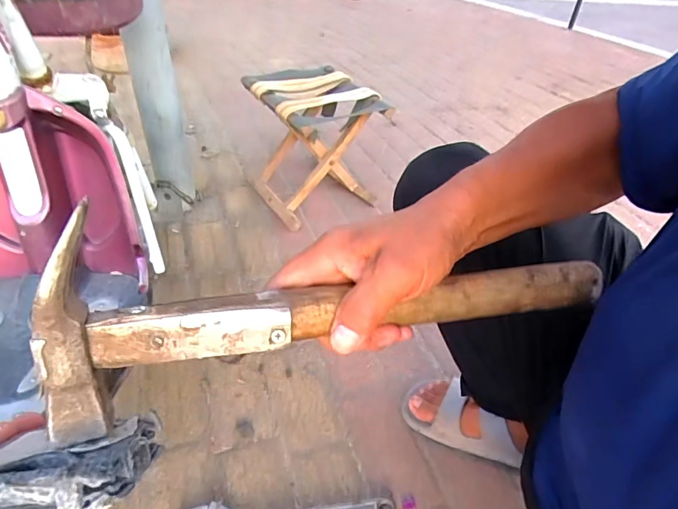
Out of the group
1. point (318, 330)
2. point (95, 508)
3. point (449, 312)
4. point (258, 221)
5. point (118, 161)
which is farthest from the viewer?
point (258, 221)

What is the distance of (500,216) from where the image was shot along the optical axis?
33.4cm

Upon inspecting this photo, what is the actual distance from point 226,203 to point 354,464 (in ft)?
2.526

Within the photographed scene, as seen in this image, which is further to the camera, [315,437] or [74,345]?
[315,437]

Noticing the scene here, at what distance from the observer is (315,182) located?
1.116 m

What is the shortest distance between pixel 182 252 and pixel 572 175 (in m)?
0.857

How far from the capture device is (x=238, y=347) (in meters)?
0.270

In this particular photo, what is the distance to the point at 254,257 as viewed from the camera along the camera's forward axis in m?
1.004

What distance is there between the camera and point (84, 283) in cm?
65.5

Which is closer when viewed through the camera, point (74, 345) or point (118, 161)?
point (74, 345)

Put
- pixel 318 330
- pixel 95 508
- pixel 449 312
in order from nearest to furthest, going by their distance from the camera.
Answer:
pixel 95 508 < pixel 318 330 < pixel 449 312

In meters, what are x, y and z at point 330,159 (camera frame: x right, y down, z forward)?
(-0.019, -0.229, 1.073)

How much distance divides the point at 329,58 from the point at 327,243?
2.120 meters

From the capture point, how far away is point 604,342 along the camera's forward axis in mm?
283

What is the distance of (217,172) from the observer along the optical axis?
1.287 m

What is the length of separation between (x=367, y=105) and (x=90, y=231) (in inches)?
25.64

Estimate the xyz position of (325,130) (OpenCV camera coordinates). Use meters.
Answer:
(-0.030, -0.286, 1.029)

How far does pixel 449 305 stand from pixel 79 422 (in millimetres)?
245

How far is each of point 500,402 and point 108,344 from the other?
528 mm

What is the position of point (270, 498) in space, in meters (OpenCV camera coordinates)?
(-0.095, 0.338, 0.616)

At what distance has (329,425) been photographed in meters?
0.694

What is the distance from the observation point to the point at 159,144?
102.5cm

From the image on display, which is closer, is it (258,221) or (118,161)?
(118,161)
